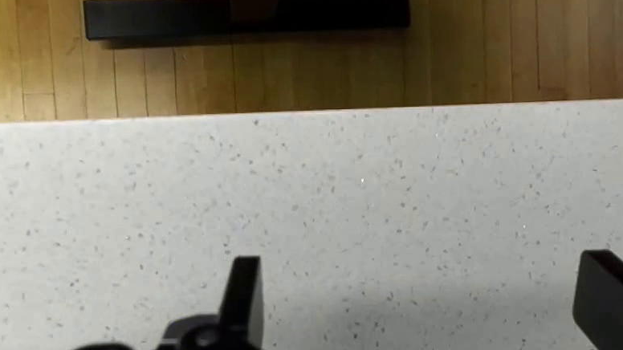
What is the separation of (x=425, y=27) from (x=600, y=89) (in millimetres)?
408

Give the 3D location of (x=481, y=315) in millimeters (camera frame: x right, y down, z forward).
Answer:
(103, 86, 352)

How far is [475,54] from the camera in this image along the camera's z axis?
4.091ft

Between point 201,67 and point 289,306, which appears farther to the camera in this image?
point 201,67

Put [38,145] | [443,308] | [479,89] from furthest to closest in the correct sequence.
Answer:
1. [479,89]
2. [443,308]
3. [38,145]

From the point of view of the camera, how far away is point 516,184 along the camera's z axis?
355 millimetres

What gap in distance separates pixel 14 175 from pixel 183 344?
0.255 metres

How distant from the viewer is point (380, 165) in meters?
0.345

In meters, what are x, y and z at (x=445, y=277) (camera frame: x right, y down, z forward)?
(0.081, 0.062, 0.349)

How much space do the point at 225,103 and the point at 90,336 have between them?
894 mm

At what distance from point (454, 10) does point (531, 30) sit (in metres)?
0.173

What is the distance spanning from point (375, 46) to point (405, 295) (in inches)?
37.02

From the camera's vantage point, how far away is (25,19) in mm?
1144

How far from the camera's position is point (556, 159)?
358 mm

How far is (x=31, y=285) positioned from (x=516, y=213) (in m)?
0.284

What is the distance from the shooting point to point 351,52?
121.6 cm

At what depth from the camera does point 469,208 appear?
351mm

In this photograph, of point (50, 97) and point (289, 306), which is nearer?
point (289, 306)

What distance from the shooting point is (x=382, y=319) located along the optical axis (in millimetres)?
344

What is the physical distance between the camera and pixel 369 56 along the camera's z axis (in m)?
1.220

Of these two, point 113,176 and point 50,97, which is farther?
point 50,97

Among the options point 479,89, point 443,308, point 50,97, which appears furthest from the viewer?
point 479,89

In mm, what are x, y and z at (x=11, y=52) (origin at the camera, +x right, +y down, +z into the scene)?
(-577, -234, 1140)
